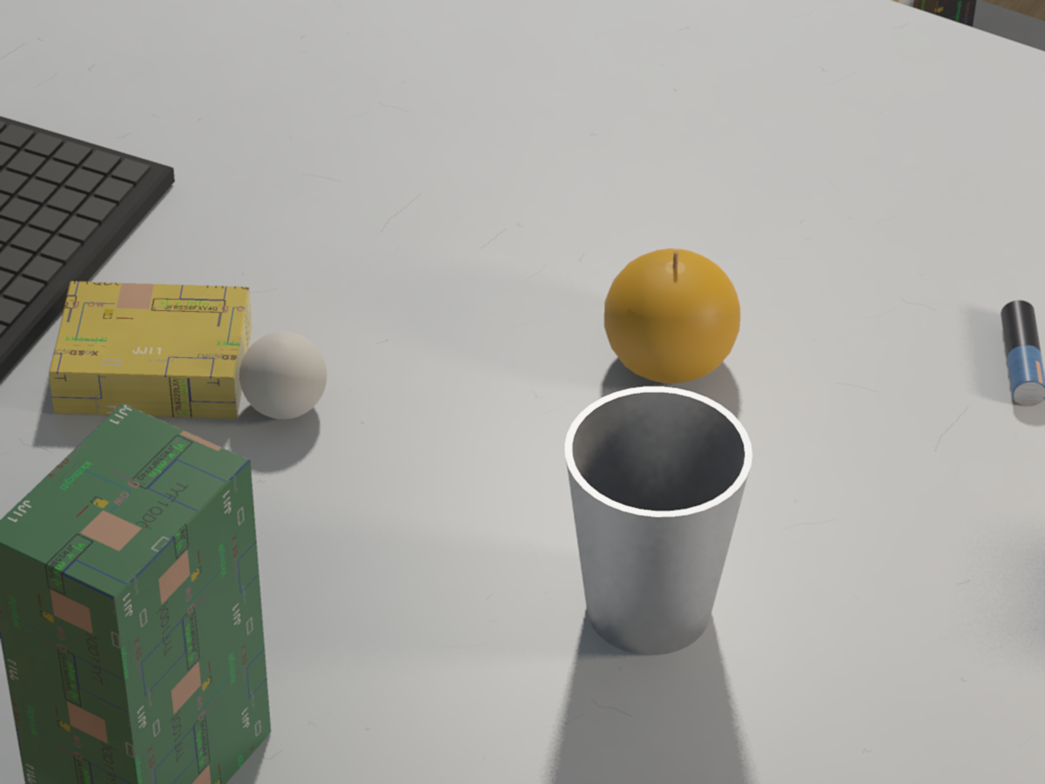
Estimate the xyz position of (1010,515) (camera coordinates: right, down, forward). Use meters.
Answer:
(0.246, 0.062, 1.401)

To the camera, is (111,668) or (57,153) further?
(57,153)

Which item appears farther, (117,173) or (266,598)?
(117,173)

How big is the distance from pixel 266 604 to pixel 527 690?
137 millimetres

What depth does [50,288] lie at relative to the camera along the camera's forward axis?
150.0 cm

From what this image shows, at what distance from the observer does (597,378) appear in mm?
1472

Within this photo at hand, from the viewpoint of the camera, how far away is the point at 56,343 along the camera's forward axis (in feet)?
4.739

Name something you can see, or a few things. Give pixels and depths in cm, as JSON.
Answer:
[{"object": "ball", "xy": [283, 375], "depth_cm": 141.5}, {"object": "box", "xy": [151, 349], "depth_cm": 144.1}]

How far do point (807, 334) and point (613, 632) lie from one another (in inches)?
9.98

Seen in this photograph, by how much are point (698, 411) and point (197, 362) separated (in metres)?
0.282

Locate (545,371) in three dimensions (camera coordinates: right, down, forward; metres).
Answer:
(0.012, -0.011, 1.476)

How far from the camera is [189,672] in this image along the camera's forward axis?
1193 millimetres

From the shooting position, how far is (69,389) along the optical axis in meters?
1.435

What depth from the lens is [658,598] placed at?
4.246 ft

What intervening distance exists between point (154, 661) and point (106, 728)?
0.130ft

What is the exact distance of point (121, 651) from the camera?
1.132 m

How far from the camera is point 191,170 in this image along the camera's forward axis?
5.247ft
